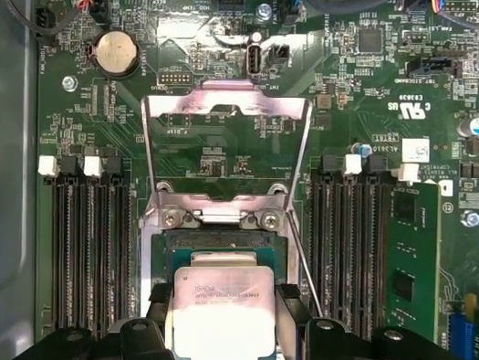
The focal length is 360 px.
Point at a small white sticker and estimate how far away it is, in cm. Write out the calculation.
Position in the image: (415, 148)
Opposite edges: (401, 150), (429, 150)
Span in the image = 429 - 401 = 28 px
Real span ≈ 1.3 cm
Distance = focal length * real span / span in the image = 360 * 1.3 / 28 = 16.7 cm
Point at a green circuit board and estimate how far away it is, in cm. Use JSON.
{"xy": [392, 79], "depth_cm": 17.4}
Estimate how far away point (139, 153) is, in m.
0.176
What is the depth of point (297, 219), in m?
0.173
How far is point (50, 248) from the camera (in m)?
0.175
